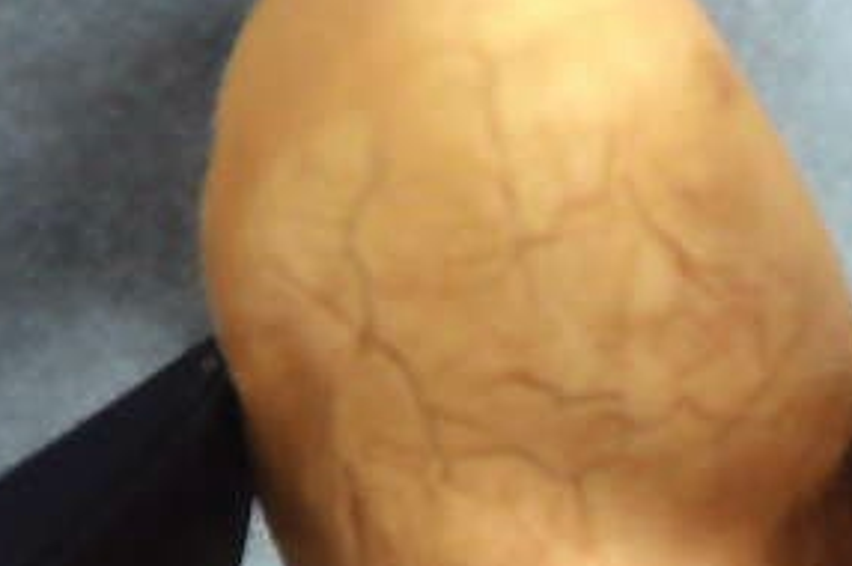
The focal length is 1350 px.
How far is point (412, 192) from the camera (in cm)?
10.3
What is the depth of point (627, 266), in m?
0.10
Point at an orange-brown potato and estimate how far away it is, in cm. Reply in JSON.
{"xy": [540, 326], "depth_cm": 10.1}
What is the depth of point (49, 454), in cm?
10.1
